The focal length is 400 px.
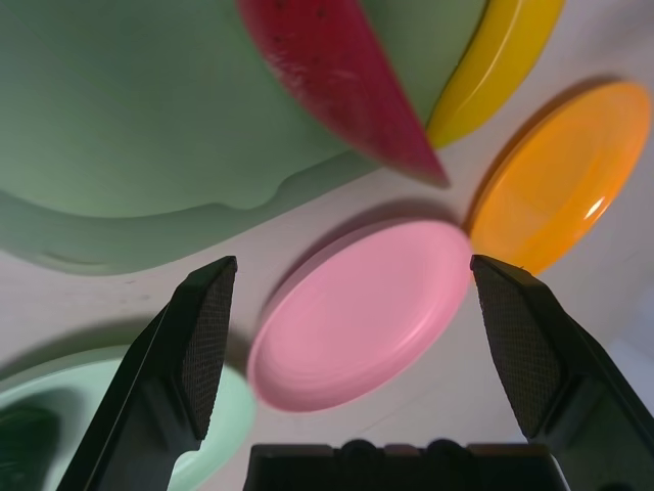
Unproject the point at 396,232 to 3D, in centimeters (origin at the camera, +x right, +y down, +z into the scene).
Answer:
(5.1, -0.8, 27.1)

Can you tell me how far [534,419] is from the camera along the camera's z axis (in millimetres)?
87

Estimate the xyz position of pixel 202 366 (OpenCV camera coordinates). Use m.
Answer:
(-0.028, 0.029, 0.096)

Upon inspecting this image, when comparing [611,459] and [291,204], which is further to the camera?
[291,204]

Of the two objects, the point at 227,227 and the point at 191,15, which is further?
the point at 227,227

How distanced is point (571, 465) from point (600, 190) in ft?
1.22

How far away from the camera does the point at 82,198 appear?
17.7 centimetres

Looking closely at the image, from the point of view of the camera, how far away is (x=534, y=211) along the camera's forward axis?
13.68 inches

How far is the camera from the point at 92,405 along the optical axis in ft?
0.80

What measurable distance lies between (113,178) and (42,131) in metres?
0.03

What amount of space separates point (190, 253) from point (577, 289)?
480 mm

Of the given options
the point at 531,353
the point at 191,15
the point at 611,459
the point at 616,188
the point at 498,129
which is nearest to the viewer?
the point at 611,459

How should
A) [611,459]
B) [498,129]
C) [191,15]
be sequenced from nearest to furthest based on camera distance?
[611,459] → [191,15] → [498,129]

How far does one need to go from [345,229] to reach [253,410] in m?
0.15

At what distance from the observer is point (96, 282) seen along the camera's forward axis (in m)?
0.20

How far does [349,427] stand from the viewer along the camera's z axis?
420 mm

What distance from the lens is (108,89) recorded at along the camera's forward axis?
158 mm

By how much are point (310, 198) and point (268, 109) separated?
59 millimetres

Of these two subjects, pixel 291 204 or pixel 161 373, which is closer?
pixel 161 373

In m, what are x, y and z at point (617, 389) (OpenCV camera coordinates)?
(0.054, 0.026, 0.072)

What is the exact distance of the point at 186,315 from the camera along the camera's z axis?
0.312 feet

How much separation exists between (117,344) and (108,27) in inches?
6.49

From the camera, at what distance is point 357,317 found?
1.016 ft
